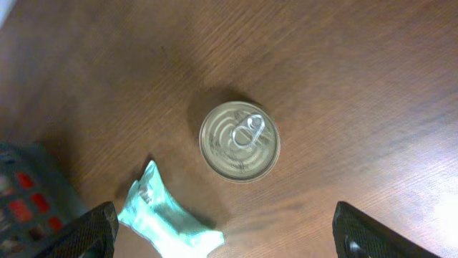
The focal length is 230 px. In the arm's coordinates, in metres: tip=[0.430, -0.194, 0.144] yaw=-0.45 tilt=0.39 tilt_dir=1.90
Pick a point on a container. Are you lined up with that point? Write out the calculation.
Container: pixel (239, 137)
Where the gripper would land: (264, 147)
Error right in the image ≈ -0.024 m
Error up in the image ≈ 0.008 m
Image right, in the arm's axes = (cos(yaw), sin(yaw)) = (cos(-0.45), sin(-0.45)) = (0.900, -0.435)
Image up, in the arm's axes = (-sin(yaw), cos(yaw)) = (0.435, 0.900)
Move = error right · image right + error up · image up = -0.024 · (0.900, -0.435) + 0.008 · (0.435, 0.900) = (-0.018, 0.018) m
Goal = tip + move = (0.430, -0.194) + (-0.018, 0.018) = (0.412, -0.176) m
Distance to move = √((-0.018)² + 0.018²) = 0.025 m
Lined up (within 0.02 m)? 0.025 ≥ 0.02, so no
